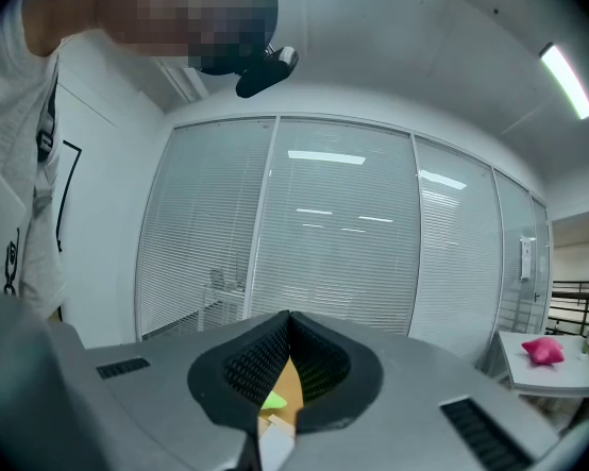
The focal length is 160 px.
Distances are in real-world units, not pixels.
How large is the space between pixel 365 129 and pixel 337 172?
0.540m

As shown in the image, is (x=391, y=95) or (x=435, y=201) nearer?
(x=435, y=201)

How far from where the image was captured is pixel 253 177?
44.54 inches

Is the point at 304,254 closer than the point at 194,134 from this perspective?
Yes

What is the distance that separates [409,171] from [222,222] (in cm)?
154.4

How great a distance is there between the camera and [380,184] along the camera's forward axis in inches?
43.66

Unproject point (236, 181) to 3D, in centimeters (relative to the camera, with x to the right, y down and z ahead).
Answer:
(-43.9, -41.1, 113.4)

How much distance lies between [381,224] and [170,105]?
101.47 inches

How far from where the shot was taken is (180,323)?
1.029 metres

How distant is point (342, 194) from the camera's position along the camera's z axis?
1.104m

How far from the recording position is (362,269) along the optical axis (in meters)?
1.036

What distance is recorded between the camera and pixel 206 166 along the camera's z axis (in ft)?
3.802

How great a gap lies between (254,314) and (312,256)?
1.814 ft

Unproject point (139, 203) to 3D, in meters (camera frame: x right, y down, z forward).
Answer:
(-1.480, -0.294, 1.146)

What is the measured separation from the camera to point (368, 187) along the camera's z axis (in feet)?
3.632

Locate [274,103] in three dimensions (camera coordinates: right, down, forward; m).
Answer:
(-0.171, -1.214, 1.212)

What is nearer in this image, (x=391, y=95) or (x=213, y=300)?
(x=213, y=300)

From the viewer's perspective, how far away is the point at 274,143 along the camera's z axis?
3.805ft

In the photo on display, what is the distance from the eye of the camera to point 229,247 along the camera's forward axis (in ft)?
3.553

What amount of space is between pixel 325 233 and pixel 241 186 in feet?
2.296

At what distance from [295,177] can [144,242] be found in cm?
144.0
